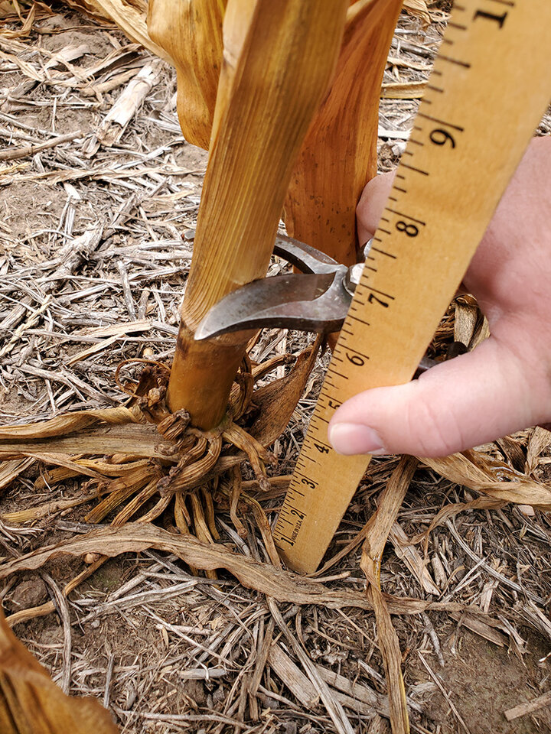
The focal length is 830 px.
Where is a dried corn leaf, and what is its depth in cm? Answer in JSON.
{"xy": [282, 399], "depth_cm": 40.3}
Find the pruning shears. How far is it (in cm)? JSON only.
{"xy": [296, 299], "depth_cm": 31.0}
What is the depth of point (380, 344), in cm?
30.6
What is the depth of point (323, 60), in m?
0.261
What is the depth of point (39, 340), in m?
0.470
